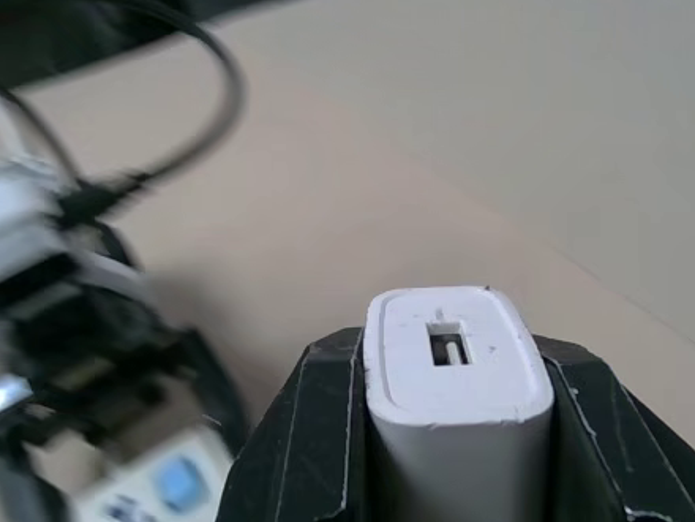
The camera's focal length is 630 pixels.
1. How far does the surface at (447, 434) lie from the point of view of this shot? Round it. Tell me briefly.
Its depth is about 7 centimetres.
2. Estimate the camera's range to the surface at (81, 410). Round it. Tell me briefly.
24 centimetres, roughly.
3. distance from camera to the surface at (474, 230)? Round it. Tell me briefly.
35 centimetres.
